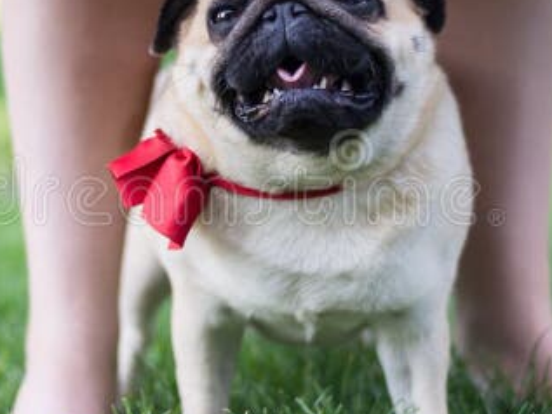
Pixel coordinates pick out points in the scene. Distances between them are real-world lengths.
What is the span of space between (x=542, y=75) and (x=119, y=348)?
775 millimetres

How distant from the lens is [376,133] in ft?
4.67

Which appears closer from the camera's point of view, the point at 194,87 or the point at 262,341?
the point at 194,87

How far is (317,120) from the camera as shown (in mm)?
1372

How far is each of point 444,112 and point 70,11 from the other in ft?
1.77

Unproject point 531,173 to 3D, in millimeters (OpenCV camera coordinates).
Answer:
(399, -53, 1825)

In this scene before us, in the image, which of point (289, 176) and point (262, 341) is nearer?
point (289, 176)

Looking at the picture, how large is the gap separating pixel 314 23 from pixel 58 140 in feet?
1.52

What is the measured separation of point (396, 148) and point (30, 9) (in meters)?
0.57

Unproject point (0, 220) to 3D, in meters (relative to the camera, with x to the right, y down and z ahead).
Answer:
(-0.83, 0.04, 3.48)

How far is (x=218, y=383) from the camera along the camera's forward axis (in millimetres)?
1516

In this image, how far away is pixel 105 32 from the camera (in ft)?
5.40

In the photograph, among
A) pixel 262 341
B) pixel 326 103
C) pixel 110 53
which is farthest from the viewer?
pixel 262 341

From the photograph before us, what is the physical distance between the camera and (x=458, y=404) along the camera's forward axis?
5.70ft

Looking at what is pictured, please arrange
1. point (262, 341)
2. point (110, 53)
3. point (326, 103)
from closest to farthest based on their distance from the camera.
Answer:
point (326, 103) → point (110, 53) → point (262, 341)

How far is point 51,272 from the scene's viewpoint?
65.9 inches

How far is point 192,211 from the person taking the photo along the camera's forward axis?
4.62 feet

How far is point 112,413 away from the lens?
168cm

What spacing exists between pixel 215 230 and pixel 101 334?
317 millimetres

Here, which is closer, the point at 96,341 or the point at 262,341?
the point at 96,341

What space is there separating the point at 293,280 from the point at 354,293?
3.0 inches

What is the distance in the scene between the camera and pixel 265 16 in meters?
1.40

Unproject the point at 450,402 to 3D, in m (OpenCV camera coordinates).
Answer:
(0.26, 0.29, 1.74)
